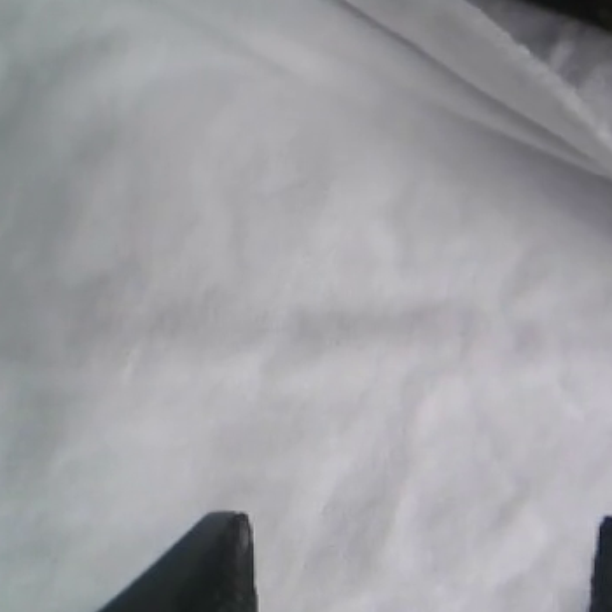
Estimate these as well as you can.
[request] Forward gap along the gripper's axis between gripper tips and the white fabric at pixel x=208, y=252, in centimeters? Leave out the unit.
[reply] 7.5
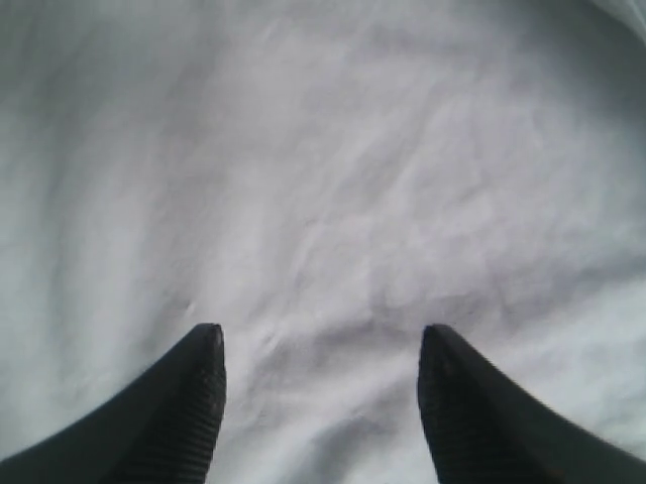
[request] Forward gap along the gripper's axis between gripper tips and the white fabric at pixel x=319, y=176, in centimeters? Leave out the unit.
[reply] 6.9
